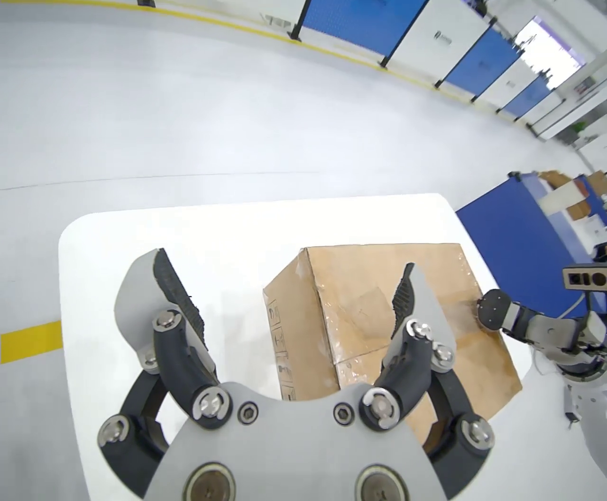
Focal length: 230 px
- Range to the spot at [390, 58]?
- about 311.4 centimeters
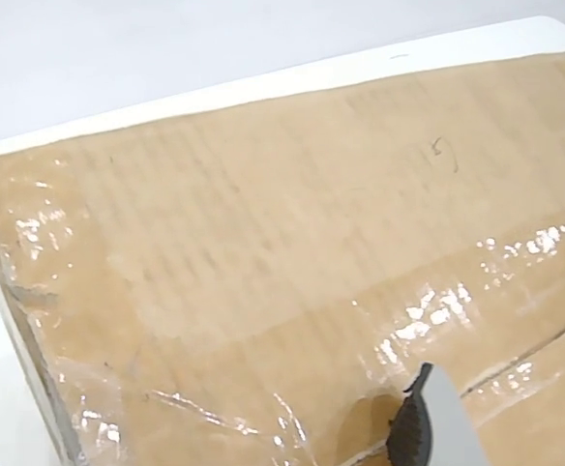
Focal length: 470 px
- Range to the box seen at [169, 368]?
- about 10.8 centimeters
